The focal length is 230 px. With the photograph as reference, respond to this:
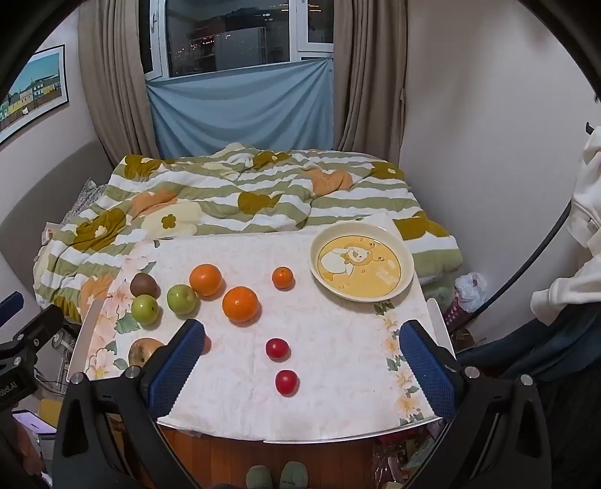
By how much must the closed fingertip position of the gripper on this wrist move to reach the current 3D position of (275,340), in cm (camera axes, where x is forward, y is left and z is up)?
(18.1, 3.8, -8.1)

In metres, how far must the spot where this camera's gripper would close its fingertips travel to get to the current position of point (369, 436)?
0.235

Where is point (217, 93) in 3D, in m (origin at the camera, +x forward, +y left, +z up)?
(1.195, 0.563, 1.098)

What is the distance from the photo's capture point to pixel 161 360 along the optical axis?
7.0 cm

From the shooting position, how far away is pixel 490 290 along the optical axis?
63.9 centimetres

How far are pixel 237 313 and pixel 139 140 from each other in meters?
1.590

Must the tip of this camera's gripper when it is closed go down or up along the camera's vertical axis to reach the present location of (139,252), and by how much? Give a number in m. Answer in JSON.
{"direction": "up", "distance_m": 0.048}

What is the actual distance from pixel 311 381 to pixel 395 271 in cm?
25.6

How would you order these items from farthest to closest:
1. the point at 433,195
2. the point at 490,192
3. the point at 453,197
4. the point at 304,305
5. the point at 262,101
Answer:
the point at 262,101, the point at 433,195, the point at 453,197, the point at 490,192, the point at 304,305

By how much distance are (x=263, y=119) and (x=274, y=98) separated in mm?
171

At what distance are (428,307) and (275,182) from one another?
87.1 cm

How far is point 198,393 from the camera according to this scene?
267mm

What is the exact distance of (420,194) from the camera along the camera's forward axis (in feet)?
3.732

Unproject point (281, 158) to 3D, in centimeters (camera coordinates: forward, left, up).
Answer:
(119.9, 11.2, 54.9)

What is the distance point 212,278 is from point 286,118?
1.417 metres

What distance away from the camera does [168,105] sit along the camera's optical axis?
46.06 inches

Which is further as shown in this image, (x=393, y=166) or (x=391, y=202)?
(x=393, y=166)

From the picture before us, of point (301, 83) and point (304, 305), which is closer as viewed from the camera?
point (304, 305)

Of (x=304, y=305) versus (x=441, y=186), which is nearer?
(x=304, y=305)

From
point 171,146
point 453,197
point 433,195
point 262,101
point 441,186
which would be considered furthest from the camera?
point 171,146

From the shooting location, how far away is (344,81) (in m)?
1.072

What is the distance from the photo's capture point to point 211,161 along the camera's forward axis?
118.5 cm

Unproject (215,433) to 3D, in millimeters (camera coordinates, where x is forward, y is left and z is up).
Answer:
(227, 116, -236)

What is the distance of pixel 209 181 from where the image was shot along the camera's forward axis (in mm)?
983

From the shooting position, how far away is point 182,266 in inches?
17.31

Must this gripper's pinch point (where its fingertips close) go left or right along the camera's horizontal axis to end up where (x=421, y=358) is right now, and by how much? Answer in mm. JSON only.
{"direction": "right", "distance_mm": 50}

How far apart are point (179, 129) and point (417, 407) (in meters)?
1.892
